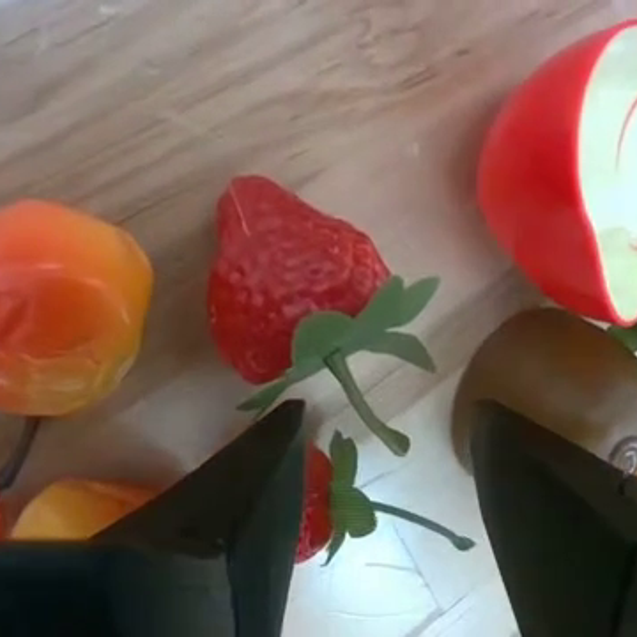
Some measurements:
1. Sorting the halved red apple and the orange pear by pixel x in ascending order, which comes first, the orange pear or the halved red apple?
The orange pear
2. After giving the photo a quarter turn to the left, is the gripper above or below the orange pear?
Above
3. If the halved red apple and the small strawberry at <321, 505> traded places, would the halved red apple then be on the right or left of the small strawberry at <321, 505> in the photo?
Left
4. Starting your eye at the small strawberry at <321, 505> in the image and moving it to the brown kiwi, does your gaze move right or left?
Right
5. If the small strawberry at <321, 505> is ranked as less distant from the camera than the orange pear, is that ranking correct or wrong?
Wrong
